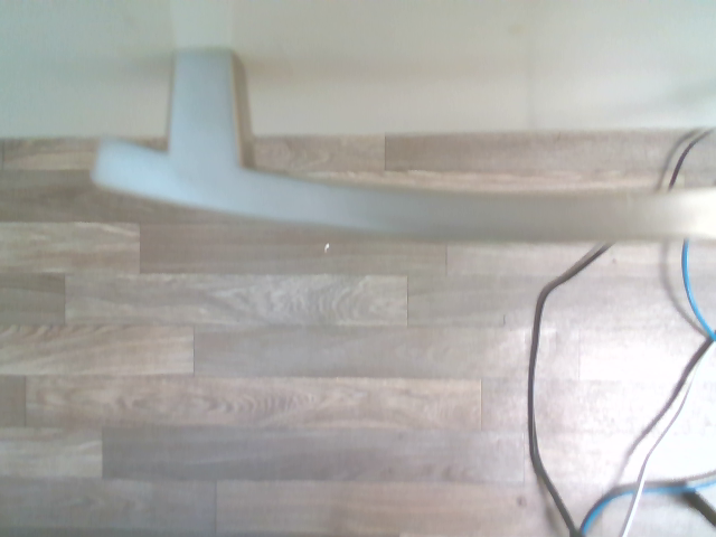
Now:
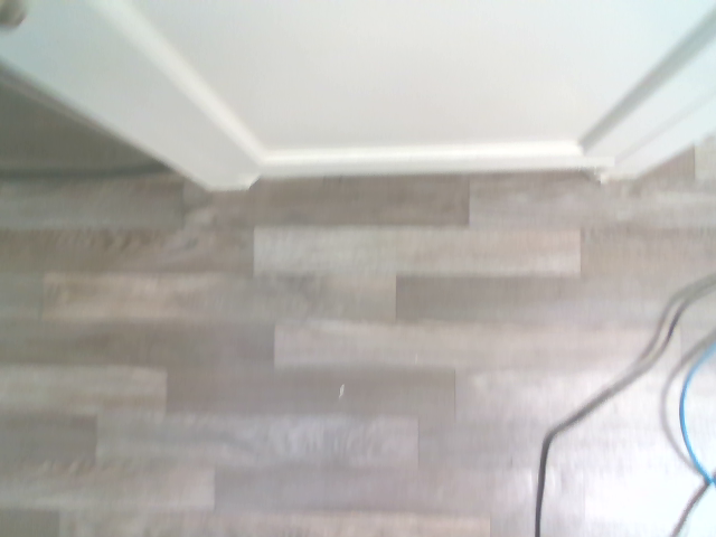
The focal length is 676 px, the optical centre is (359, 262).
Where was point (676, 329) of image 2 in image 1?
[679, 175]
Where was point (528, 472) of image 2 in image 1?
[522, 331]
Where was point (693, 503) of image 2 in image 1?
[694, 363]
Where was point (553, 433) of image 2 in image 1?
[548, 290]
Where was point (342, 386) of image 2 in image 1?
[327, 244]
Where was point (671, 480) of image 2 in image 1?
[671, 337]
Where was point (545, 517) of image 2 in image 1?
[539, 376]
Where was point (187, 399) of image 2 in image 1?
[162, 258]
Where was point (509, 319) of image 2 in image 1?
[505, 171]
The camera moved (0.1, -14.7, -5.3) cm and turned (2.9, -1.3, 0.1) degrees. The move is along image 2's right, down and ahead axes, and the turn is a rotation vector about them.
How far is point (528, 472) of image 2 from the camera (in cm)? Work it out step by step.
Match in image 1: (522, 331)
Lens distortion: small
With the camera's turn undone = (522, 331) rotated by (-2.9, 1.3, -0.1) degrees = (540, 366)
Parallax in y = 366 - 472 = -106 px
Pixels from centre = 366 - 262 = 104 px
Depth = (focal length * move down - pixels from centre * move ahead) / parallax = (676 * (-14.7) - 104 * (-5.3)) / (-106) = (-9937.2 - (-551.2)) / (-106) = -9386 / (-106) = 88.5 cm
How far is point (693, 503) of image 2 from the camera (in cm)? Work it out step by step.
Match in image 1: (694, 363)
Lens distortion: small
With the camera's turn undone = (694, 363) rotated by (-2.9, 1.3, -0.1) degrees = (717, 399)
Parallax in y = 399 - 503 = -104 px
Pixels from centre = 399 - 262 = 137 px
Depth = (focal length * move down - pixels from centre * move ahead) / parallax = (676 * (-14.7) - 137 * (-5.3)) / (-104) = (-9937.2 - (-726.1)) / (-104) = -9211.1 / (-104) = 88.6 cm
